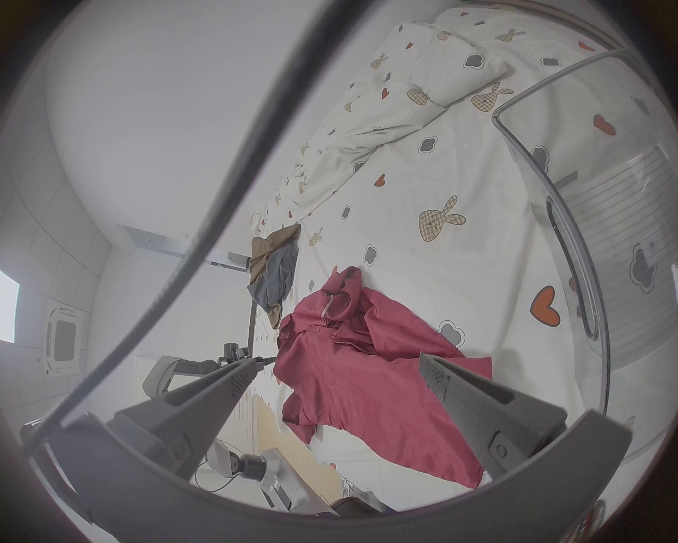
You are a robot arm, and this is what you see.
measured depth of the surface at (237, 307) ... 308.5 centimeters
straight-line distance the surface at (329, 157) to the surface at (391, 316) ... 51.7 centimeters
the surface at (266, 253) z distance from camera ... 79.1 centimeters
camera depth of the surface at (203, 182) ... 115.7 centimeters
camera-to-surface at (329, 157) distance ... 53.4 centimeters
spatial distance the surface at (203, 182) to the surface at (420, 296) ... 167.5 centimeters
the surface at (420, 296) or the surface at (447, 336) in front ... The surface at (447, 336)
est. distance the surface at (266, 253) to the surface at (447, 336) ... 76.2 centimeters
